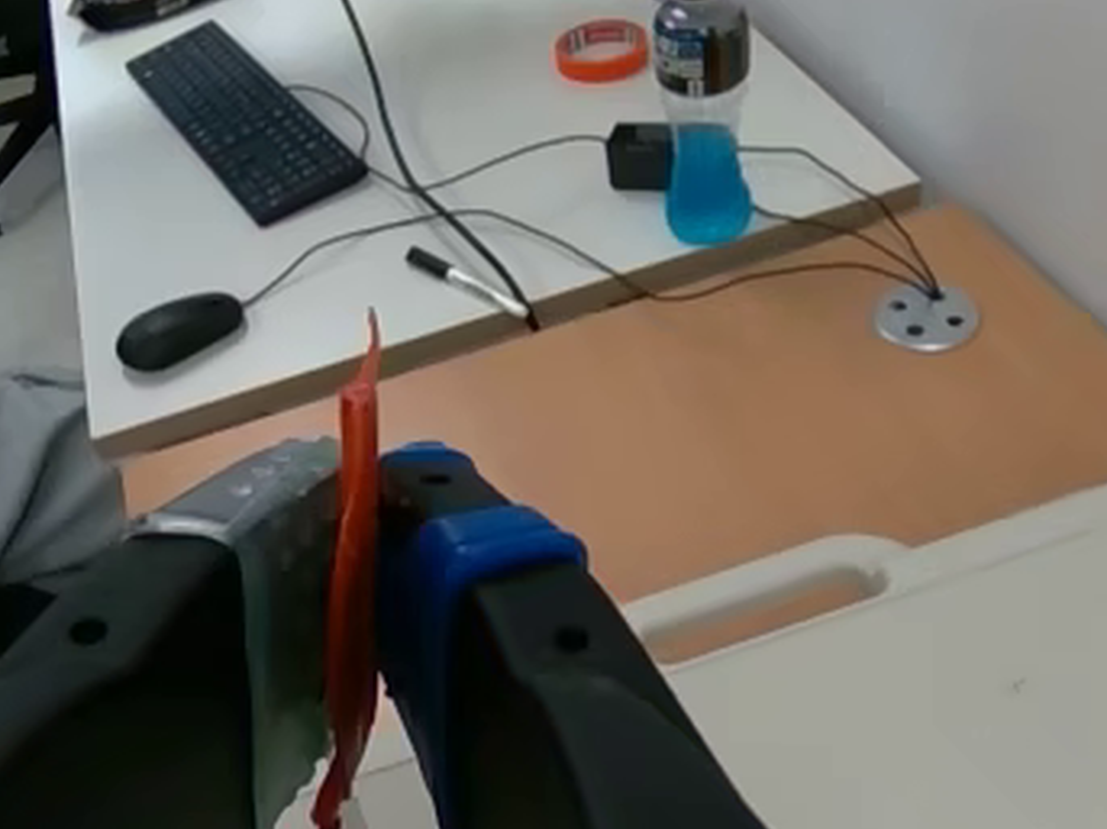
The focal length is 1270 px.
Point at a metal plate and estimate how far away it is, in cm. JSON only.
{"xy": [911, 320], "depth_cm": 93.3}
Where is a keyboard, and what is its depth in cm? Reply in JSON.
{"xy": [253, 130], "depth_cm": 123.6}
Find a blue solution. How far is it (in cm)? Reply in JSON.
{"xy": [711, 195], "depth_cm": 101.2}
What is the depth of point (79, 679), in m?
0.083
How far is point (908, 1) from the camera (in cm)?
100.7
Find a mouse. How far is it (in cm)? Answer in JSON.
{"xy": [172, 330], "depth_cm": 101.1}
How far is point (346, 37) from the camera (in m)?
1.380
